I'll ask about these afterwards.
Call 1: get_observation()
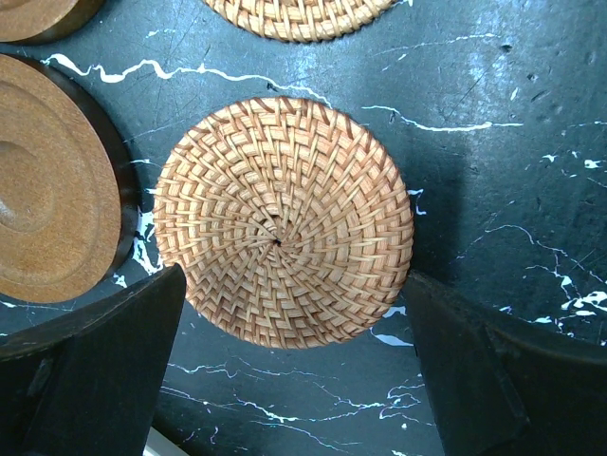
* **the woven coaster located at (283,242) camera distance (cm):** 14.0
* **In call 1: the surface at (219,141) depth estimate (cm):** 13.2
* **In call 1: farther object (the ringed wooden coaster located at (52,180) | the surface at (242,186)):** ringed wooden coaster located at (52,180)
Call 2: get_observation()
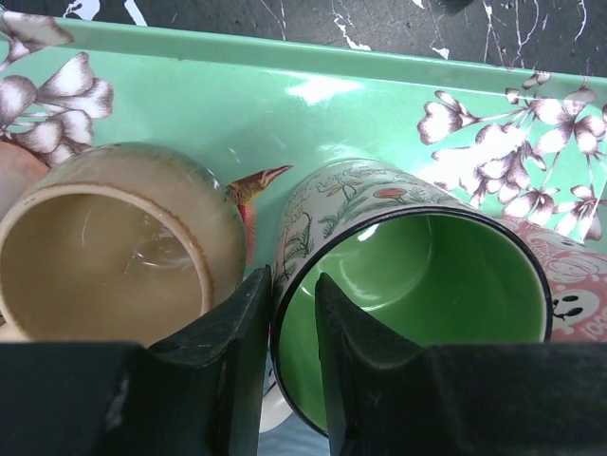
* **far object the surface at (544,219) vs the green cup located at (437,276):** surface at (544,219)
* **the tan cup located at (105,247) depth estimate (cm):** 20.6
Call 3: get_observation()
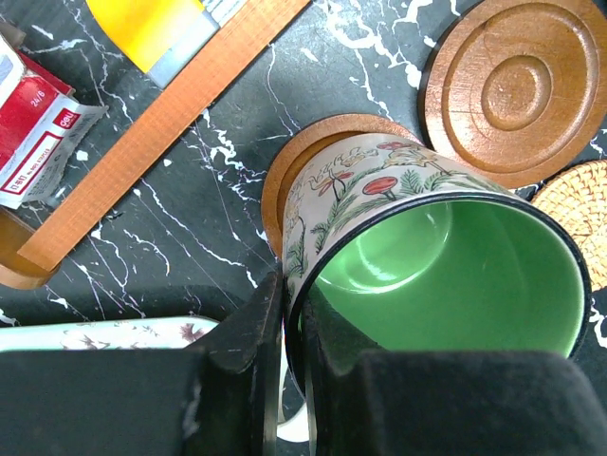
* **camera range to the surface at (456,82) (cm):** 20.4
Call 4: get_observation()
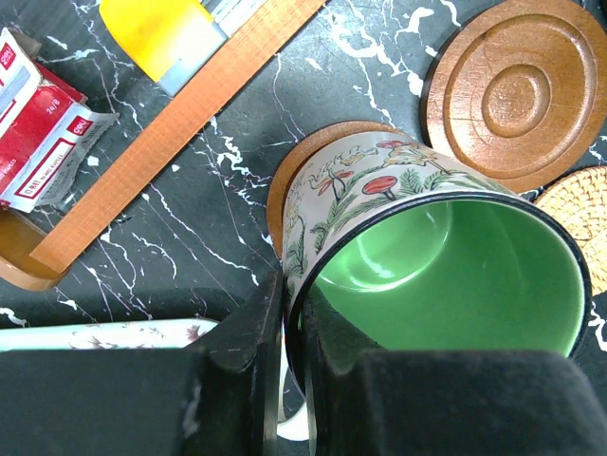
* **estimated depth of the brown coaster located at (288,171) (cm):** 21.8
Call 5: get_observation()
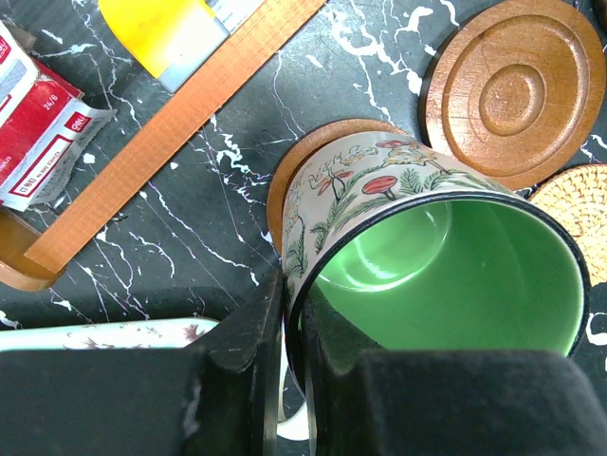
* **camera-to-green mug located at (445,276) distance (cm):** 18.1
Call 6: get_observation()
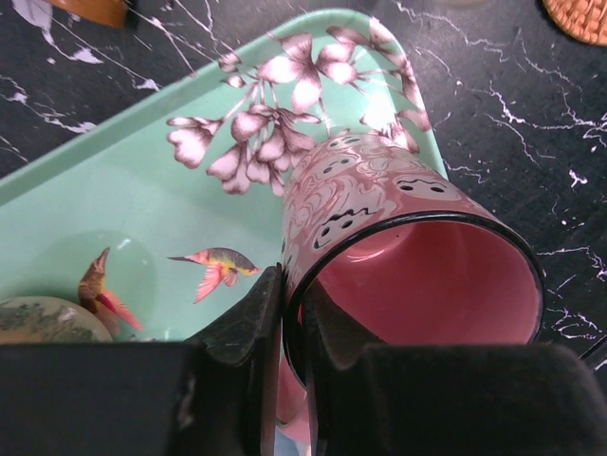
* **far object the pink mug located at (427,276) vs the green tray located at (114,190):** green tray
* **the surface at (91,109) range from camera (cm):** 20.5
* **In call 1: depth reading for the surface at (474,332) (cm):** 9.0
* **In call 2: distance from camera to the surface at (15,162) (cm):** 19.0
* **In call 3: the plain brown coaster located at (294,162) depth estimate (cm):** 21.2
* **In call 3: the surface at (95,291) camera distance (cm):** 24.7
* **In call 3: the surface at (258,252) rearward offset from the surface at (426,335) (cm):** 7.5
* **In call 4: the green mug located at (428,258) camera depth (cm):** 19.2
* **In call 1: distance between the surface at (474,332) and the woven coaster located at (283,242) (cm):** 7.2
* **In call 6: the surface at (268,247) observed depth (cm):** 24.3
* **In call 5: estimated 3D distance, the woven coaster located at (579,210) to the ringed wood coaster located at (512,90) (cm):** 9.9
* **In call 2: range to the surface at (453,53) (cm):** 20.6
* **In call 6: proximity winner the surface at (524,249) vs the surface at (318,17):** surface at (524,249)
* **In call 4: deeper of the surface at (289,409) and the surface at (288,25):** surface at (289,409)
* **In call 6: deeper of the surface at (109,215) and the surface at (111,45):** surface at (109,215)
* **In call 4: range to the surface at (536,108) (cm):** 21.8
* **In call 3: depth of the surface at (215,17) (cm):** 18.9
